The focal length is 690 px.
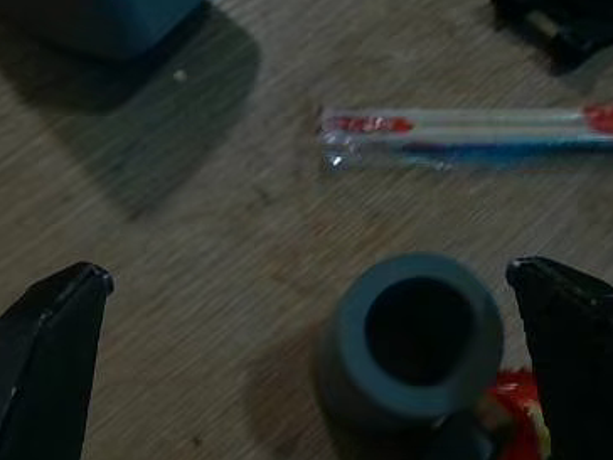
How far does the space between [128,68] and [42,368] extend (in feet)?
0.432

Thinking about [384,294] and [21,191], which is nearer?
[384,294]

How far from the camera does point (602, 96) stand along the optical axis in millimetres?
186

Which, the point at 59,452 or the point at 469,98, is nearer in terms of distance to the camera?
the point at 59,452

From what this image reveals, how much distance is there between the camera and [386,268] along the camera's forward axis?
131 millimetres

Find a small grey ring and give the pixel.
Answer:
(415, 339)

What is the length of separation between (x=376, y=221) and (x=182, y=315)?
52mm

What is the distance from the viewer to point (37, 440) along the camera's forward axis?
0.247 ft

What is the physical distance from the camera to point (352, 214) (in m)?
0.171

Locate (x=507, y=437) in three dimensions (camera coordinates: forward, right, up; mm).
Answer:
(138, 39, -40)

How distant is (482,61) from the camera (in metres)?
0.192

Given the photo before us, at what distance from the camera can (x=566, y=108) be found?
0.180 m

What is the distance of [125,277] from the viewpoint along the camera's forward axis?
0.539 ft

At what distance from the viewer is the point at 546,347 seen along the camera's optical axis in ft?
0.334

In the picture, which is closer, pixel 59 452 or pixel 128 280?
pixel 59 452

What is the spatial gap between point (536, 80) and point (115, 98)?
0.117m

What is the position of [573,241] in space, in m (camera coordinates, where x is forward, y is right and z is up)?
(0.168, 0.064, -0.003)

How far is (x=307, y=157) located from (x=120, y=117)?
0.175 ft
